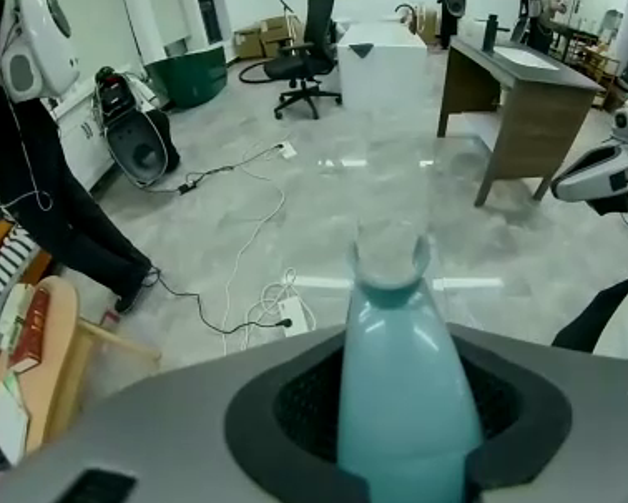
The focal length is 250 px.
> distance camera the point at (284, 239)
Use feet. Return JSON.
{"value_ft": 4.3}
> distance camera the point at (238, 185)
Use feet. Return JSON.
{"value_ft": 5.4}
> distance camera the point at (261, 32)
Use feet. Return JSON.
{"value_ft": 10.4}
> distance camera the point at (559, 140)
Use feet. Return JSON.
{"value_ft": 2.4}
